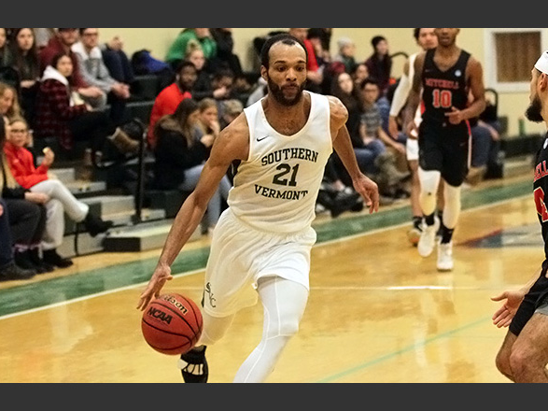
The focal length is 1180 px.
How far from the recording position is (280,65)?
5.83 meters

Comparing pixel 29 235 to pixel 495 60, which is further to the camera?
pixel 495 60

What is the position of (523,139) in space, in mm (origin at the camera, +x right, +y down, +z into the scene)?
(4421, -1167, 20847)

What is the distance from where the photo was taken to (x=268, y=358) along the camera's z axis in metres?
5.65

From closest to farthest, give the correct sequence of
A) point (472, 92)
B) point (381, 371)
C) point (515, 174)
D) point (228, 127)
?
1. point (228, 127)
2. point (381, 371)
3. point (472, 92)
4. point (515, 174)

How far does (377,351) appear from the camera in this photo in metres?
7.98

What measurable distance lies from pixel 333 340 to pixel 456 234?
5.32 m

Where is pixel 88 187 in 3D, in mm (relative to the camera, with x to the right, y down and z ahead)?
(-2098, -206, 13272)

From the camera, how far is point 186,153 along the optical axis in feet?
43.0

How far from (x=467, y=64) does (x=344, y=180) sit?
4626 mm

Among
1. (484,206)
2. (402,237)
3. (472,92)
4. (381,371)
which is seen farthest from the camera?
(484,206)

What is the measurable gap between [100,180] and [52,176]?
1.83 metres

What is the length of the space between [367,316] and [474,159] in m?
9.30

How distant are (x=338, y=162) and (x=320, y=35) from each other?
2777mm

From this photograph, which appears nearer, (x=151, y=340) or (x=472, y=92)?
(x=151, y=340)

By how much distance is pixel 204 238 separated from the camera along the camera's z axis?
43.7 feet

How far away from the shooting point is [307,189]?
6.11m

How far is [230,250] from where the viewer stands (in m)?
6.16

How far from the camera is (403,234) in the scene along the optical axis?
44.3 ft

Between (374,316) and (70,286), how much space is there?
3047 mm

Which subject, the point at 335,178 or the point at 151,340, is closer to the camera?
the point at 151,340

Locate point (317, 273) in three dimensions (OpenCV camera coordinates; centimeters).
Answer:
(42, 64, 1118)

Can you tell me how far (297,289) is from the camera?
5891 millimetres
